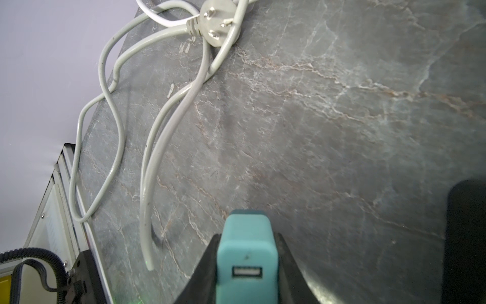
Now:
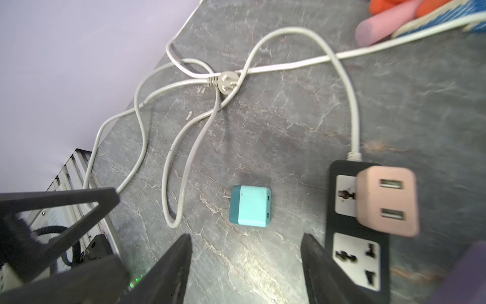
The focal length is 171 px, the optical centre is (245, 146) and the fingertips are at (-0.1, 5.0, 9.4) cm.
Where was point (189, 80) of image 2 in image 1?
[162, 32]
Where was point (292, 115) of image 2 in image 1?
[348, 69]
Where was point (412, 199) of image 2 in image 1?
out of view
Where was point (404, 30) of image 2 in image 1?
out of view
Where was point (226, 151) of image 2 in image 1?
[224, 146]
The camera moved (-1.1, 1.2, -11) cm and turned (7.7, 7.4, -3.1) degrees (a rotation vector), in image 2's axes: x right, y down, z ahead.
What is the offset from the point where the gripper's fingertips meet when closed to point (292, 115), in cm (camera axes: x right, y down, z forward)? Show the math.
In image 1: (348, 69)
Lens distortion: small
Corrected for the turn = (348, 69) rotated by (-7.7, -7.4, 3.1) degrees = (319, 104)
Parallax in x = 319 − 292 = 27 px
Pixels from centre = 319 − 245 = 74 px
Depth = (focal length × move right − pixels from centre × move ahead) / parallax = (171 × (-1.1) − 74 × (-11)) / 27 = (-188.1 − (-814)) / 27 = 625.9 / 27 = 23.2 cm
Right of the camera ≈ 6.4 cm
Down from the camera ≈ -3.9 cm
Offset = (right, down, depth) − fingertips = (6.4, -3.9, 23.2) − (-0.1, 5.0, 9.4) = (6.5, -8.9, 13.8) cm
Would the fingertips close on that exact spot? no
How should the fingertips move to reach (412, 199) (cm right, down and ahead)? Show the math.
In image 1: out of view, so can't triangulate
Depth by eye ≈ 10.9 cm
Right of the camera ≈ 10.7 cm
Down from the camera ≈ 3.2 cm
Offset = (right, down, depth) − fingertips = (10.7, 3.2, 10.9) − (-0.1, 5.0, 9.4) = (10.8, -1.8, 1.5) cm
Would the fingertips close on that exact spot? no
